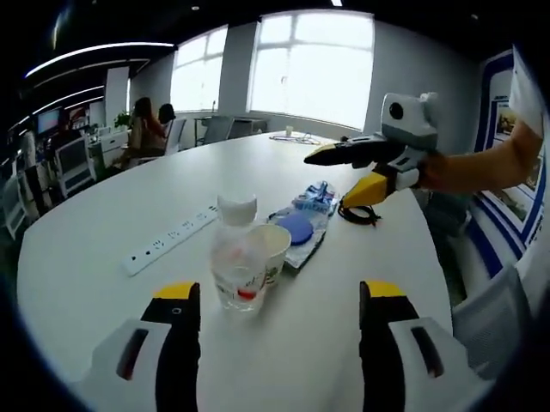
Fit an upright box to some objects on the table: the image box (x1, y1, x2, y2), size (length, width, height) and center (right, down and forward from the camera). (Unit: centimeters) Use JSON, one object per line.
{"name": "clear plastic bottle", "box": [211, 196, 267, 314], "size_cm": [5.4, 2.3, 17.6], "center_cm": [-3.7, 7.9, 17.6]}

